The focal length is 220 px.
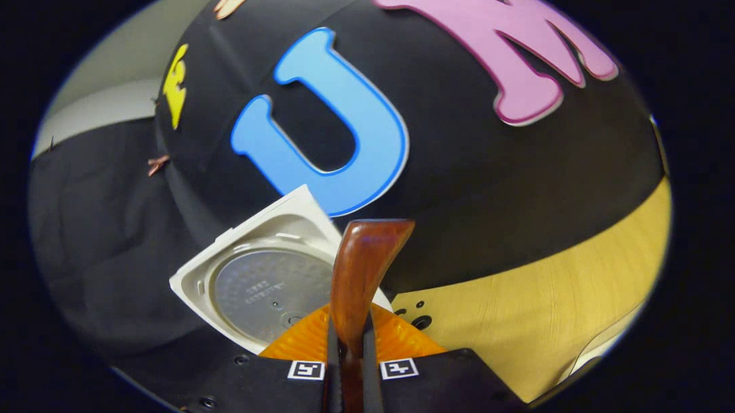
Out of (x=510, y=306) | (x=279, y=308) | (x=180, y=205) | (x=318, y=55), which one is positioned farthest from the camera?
(x=180, y=205)

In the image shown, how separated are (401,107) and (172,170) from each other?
824mm

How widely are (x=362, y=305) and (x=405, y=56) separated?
0.306 m

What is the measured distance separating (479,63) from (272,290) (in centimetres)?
39.8

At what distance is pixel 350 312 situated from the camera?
0.090 m

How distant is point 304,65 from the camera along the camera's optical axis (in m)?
0.254

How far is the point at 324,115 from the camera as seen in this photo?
29.3cm

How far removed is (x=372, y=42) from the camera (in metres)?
0.215

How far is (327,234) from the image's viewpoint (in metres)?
0.194

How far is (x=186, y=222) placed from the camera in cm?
60.4

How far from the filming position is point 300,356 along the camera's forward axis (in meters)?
0.068

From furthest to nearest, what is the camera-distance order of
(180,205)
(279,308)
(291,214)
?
(180,205) → (279,308) → (291,214)

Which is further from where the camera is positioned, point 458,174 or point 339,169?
point 339,169

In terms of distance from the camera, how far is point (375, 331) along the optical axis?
0.092 metres

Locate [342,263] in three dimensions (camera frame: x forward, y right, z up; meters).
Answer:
(0.089, -0.010, -0.028)

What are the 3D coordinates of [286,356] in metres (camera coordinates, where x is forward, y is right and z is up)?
(0.067, -0.032, -0.074)

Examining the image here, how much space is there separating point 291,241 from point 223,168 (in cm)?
38.2

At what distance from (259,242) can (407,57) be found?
30.5cm

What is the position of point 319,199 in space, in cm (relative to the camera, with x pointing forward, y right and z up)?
(37.7, -8.5, 1.5)

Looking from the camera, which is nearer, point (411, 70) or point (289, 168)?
point (411, 70)

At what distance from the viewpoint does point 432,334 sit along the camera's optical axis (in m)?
0.384

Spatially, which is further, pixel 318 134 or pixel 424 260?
pixel 424 260

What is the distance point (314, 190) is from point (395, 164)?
6.02 inches
